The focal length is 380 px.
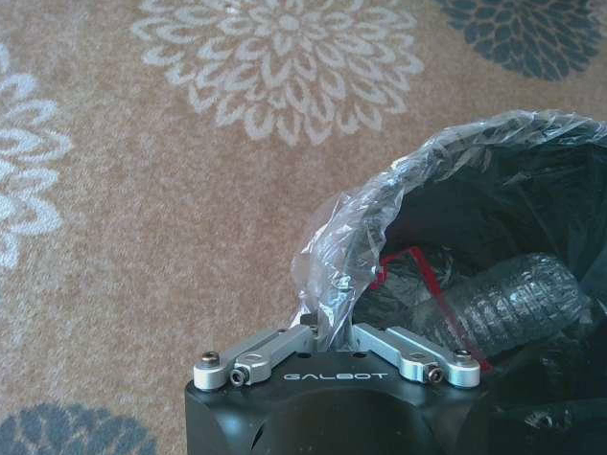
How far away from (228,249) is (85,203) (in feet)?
0.568

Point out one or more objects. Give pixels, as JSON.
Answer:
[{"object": "clear ribbed plastic bottle", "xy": [503, 300]}, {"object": "crinkled clear plastic bag", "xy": [379, 203]}]

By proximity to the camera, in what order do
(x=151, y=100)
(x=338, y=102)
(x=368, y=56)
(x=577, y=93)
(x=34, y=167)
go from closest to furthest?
(x=34, y=167)
(x=151, y=100)
(x=338, y=102)
(x=368, y=56)
(x=577, y=93)

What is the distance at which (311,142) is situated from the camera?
53.2 cm

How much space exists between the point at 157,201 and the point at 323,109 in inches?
10.56

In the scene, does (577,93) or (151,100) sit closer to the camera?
(151,100)

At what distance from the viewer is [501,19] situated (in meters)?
0.712

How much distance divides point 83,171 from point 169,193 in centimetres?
10.1

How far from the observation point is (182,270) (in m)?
0.436

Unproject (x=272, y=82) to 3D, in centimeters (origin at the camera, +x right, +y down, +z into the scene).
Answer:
(-4.4, -21.1, 55.2)

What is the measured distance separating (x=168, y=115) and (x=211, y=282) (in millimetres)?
230

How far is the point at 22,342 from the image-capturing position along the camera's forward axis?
0.378m

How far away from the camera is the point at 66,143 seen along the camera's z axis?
0.456 m

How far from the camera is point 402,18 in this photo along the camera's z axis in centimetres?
65.5

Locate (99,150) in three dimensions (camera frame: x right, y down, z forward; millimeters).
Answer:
(-250, -94, 462)

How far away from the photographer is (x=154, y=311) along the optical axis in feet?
1.363

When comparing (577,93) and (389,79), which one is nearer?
(389,79)

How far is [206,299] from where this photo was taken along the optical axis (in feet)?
1.416
